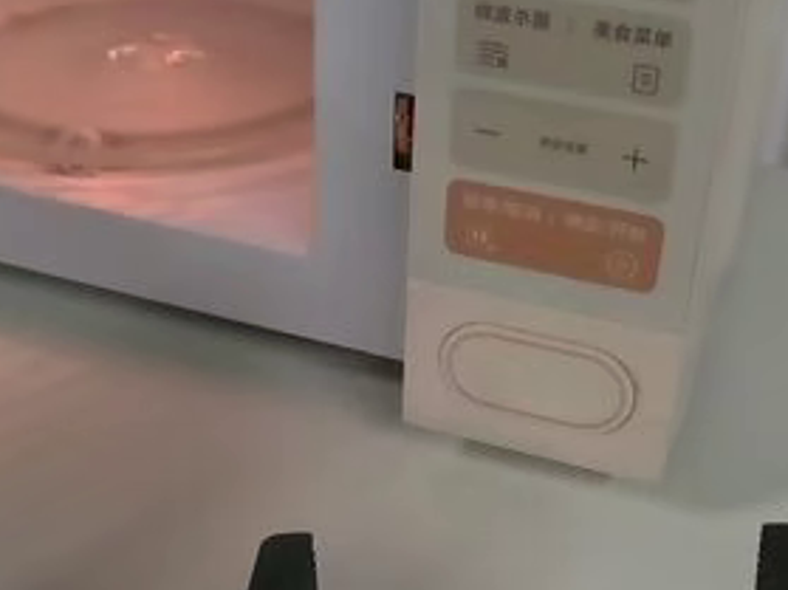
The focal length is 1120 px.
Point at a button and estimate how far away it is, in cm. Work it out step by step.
Pixel: (515, 371)
Edges: (442, 353), (634, 399)
Apparent span = √((634 − 442)² + (399 − 353)²) = 197 px
Real span ≈ 5.6 cm
Depth = focal length × real span ÷ apparent span = 1120 × 5.6 ÷ 197 = 31.8 cm
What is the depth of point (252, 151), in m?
0.42
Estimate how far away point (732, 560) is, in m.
0.32
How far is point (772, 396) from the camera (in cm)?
38.5
